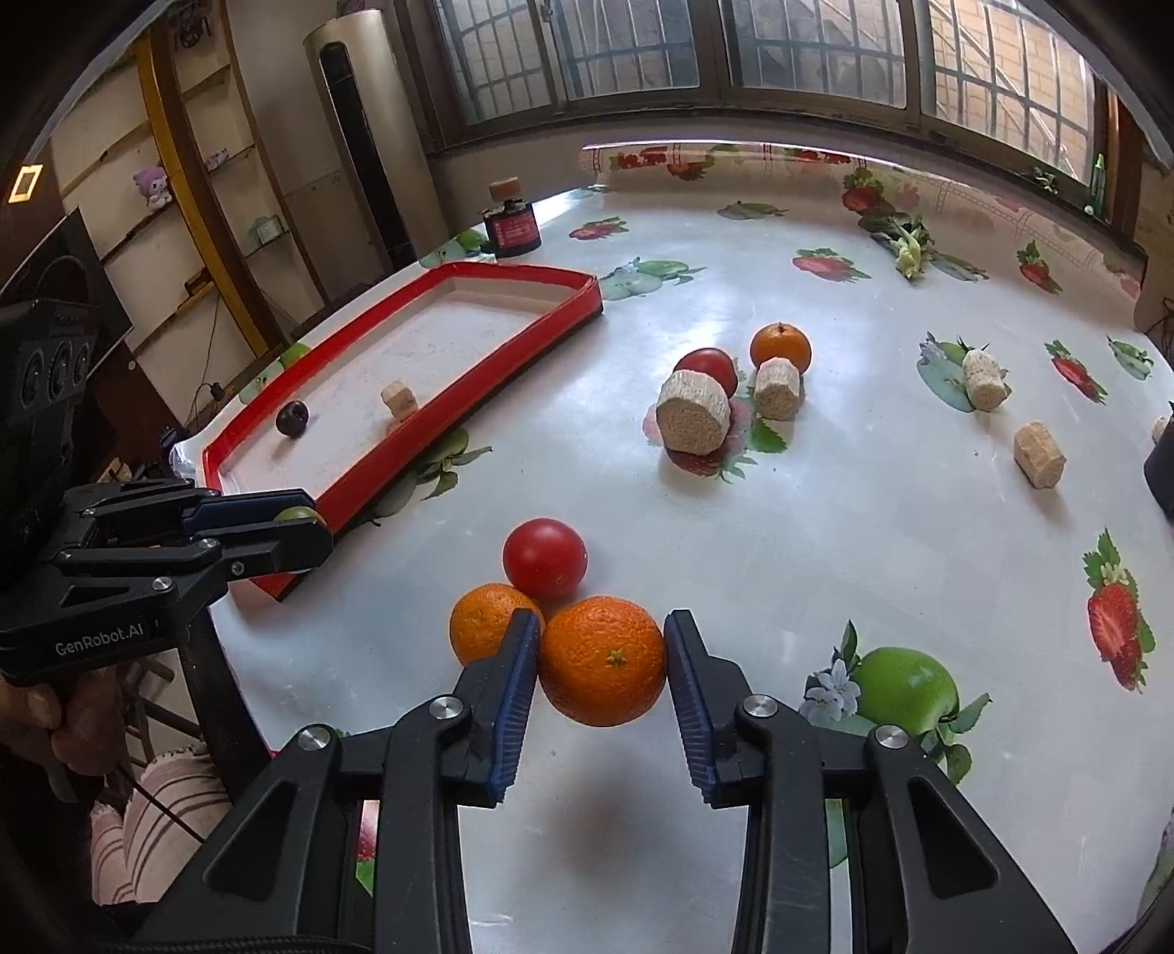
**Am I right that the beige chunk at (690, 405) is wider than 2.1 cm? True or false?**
True.

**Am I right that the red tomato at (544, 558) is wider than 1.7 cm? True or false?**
True.

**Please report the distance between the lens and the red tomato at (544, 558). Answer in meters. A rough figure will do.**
I'd estimate 0.16 m.

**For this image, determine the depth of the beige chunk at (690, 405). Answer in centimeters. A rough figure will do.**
It's 20 cm away.

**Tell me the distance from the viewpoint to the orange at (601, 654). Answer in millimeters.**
The camera is 105 mm from the orange at (601, 654).

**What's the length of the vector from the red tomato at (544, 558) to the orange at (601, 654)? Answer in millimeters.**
Around 64 mm, point to point.

